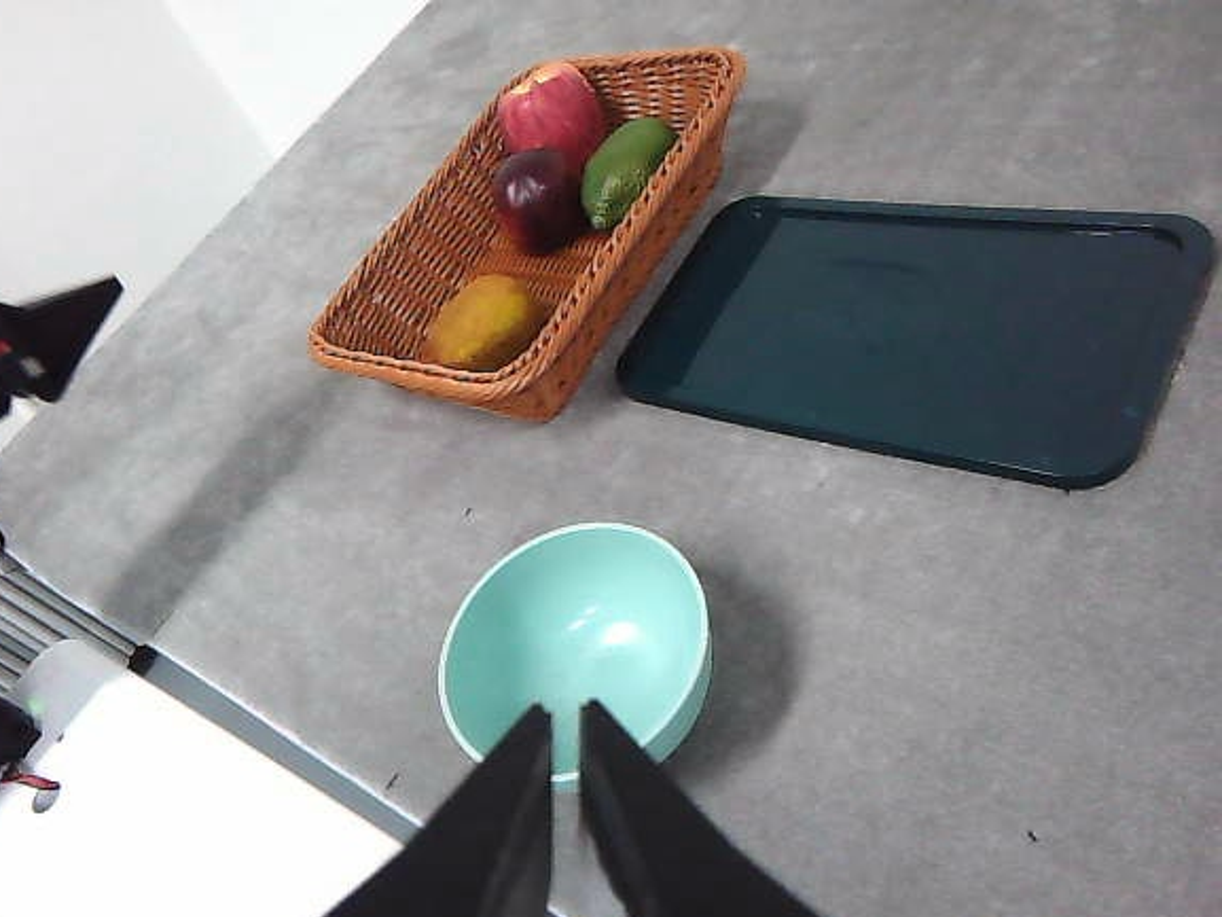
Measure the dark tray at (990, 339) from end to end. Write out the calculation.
Real span ≈ 26.7 cm
Endpoints: (683, 267), (1174, 362)
Span in pixels = √((1174 − 683)² + (362 − 267)²) = 500 px
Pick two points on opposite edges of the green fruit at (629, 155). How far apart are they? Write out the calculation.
Real span ≈ 7.0 cm
Endpoints: (587, 213), (657, 119)
Span in pixels = √((657 − 587)² + (213 − 119)²) = 117 px
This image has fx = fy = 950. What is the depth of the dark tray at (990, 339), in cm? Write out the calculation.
Depth = focal length × real span / span in pixels = 950 × 26.7 / 500 = 50.7 cm
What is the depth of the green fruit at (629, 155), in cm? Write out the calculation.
Depth = focal length × real span / span in pixels = 950 × 7.0 / 117 = 56.8 cm
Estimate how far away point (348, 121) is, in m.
0.912
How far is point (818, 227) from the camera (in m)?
0.561
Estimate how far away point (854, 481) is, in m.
0.452
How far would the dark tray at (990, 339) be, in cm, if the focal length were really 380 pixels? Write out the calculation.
Depth = focal length × real span / span in pixels = 380 × 26.7 / 500 = 20.3 cm
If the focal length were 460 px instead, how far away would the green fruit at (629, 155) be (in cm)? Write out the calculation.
Depth = focal length × real span / span in pixels = 460 × 7.0 / 117 = 27.5 cm
